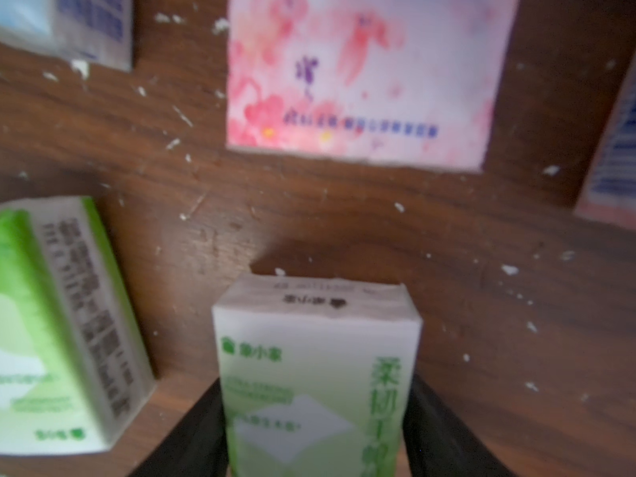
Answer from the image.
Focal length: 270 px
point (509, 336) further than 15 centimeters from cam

No

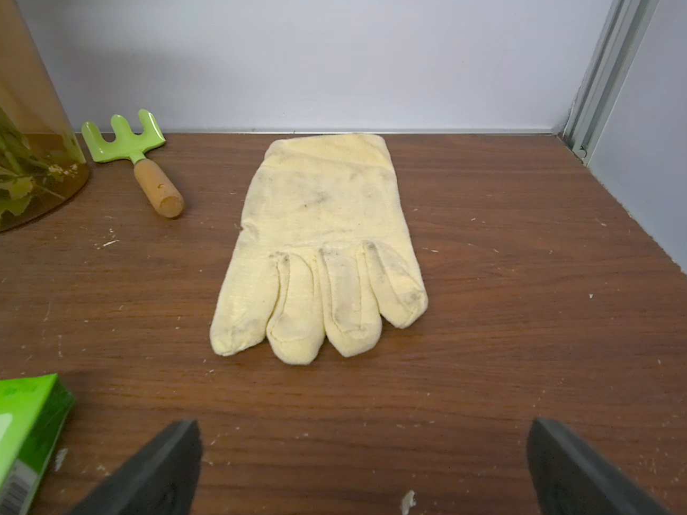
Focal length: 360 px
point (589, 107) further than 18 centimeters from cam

Yes

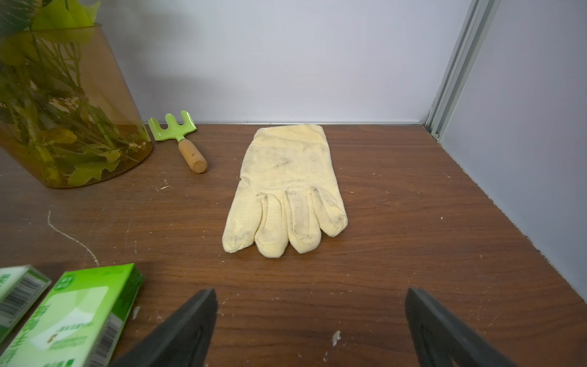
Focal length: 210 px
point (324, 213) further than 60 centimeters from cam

No

